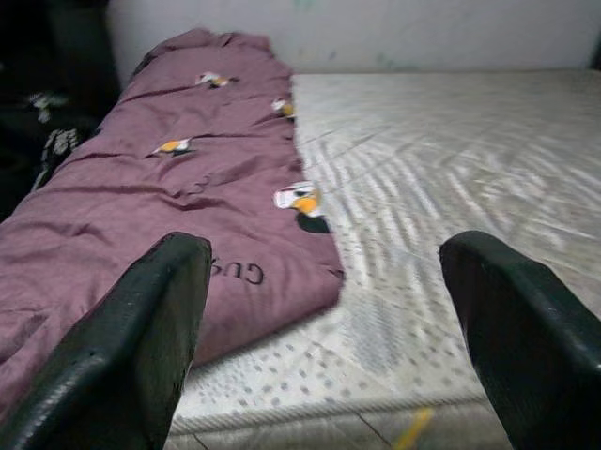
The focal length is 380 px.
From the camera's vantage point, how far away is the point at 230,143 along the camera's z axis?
0.761 meters

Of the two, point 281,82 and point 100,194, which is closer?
point 100,194

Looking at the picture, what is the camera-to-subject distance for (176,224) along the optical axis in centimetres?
53.1

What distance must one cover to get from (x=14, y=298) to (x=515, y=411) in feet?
1.605

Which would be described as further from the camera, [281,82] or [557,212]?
[281,82]

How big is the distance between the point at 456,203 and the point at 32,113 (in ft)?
3.774

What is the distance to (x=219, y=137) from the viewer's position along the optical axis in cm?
78.9

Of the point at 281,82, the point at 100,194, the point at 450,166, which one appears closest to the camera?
the point at 100,194

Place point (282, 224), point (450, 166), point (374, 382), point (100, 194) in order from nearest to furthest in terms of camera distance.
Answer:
point (374, 382) → point (282, 224) → point (100, 194) → point (450, 166)

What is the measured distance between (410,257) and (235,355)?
263 mm

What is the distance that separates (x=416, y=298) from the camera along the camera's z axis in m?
0.442

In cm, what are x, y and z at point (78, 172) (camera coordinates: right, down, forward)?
(-40.2, -9.1, 68.9)

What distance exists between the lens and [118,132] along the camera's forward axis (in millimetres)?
838

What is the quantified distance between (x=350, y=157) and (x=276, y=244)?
371 millimetres

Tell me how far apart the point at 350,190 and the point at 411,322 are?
0.992ft

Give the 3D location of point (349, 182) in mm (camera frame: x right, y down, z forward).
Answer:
(88, -72, 688)

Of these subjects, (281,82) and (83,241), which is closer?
(83,241)

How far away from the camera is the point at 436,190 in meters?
0.666

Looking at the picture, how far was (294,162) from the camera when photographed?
26.89 inches

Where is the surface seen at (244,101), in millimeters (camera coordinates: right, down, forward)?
(-144, -310, 980)

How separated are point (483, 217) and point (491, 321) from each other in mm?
572

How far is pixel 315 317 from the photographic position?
41.6 cm

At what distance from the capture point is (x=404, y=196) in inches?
25.57
